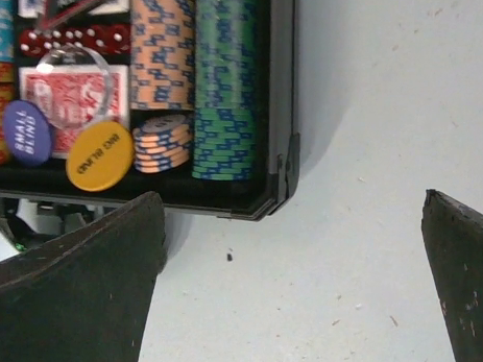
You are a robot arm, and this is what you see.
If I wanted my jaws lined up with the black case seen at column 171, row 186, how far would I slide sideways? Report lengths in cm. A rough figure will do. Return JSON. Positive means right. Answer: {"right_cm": -7}
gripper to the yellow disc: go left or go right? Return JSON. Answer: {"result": "left"}
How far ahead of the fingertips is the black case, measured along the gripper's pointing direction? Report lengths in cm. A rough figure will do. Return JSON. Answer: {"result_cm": 7}
